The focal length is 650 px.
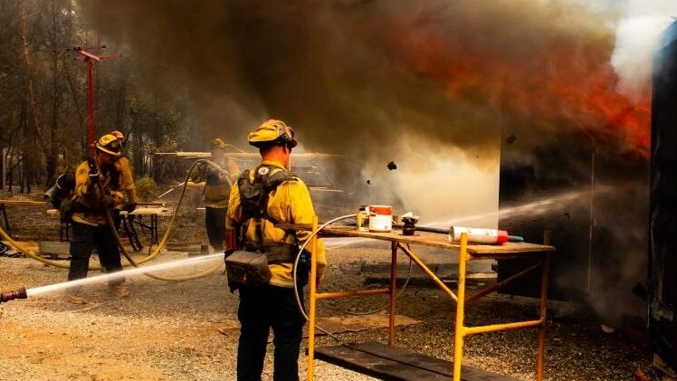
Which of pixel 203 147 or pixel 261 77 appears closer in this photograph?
pixel 261 77

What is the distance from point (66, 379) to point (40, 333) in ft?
4.82

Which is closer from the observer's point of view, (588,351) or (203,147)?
(588,351)

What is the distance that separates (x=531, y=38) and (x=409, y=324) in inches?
123

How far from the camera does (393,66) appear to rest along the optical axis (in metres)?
8.12

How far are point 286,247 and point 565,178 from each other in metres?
4.10

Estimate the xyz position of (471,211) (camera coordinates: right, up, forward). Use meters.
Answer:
(2.72, -0.43, 13.57)

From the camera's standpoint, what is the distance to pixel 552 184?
23.1 feet

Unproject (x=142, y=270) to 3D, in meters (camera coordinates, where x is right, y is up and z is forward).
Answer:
(-2.39, -0.97, 7.82)

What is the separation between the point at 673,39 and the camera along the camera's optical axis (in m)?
4.40

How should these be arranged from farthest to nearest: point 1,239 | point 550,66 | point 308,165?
point 308,165 → point 1,239 → point 550,66

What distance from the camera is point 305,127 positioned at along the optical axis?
9713 millimetres

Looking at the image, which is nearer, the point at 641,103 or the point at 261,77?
the point at 641,103

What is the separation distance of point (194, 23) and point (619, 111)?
5.34 metres

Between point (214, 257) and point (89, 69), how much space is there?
5615 millimetres

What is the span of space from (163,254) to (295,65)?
455 cm

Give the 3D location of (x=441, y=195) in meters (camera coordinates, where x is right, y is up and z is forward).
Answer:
(2.26, -0.12, 14.53)

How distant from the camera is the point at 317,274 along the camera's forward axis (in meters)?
3.65

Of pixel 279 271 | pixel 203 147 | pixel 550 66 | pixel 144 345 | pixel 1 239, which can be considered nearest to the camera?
pixel 279 271

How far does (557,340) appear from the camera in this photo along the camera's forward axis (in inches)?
234

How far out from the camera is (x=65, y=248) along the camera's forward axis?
10.3 m

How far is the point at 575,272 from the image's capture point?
269 inches

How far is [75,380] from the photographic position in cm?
454
